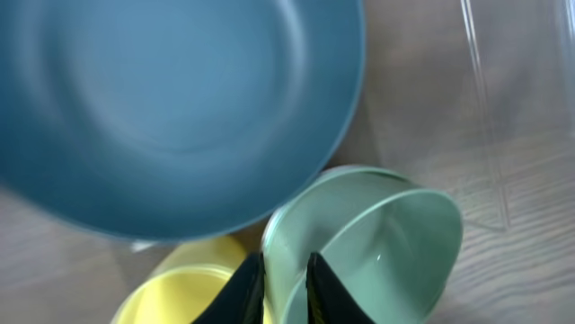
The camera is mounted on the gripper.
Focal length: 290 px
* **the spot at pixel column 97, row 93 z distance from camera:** 19 centimetres
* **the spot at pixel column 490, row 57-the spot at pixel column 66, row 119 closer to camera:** the spot at pixel column 66, row 119
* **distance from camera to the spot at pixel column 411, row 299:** 20 centimetres
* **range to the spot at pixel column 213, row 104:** 21 centimetres
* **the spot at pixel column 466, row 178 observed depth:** 26 centimetres
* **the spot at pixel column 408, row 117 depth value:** 25 centimetres
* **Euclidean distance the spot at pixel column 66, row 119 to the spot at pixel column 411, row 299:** 25 centimetres
